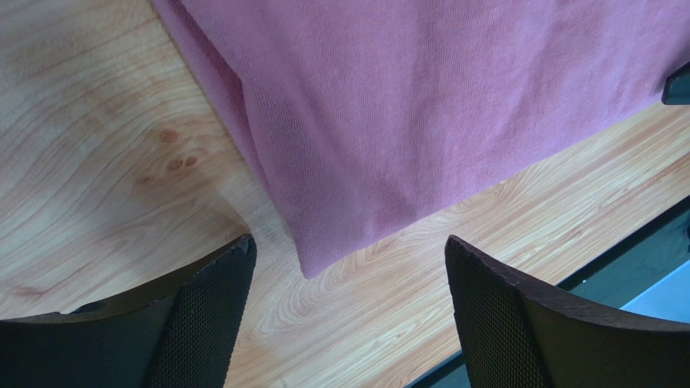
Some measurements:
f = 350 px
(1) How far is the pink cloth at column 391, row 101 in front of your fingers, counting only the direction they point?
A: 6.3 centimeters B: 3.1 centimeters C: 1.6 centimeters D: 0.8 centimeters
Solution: B
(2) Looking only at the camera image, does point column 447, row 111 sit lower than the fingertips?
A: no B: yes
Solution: A
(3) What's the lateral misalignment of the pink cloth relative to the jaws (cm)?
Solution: 1.6 centimeters to the right.
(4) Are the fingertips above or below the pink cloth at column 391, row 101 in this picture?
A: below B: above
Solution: A
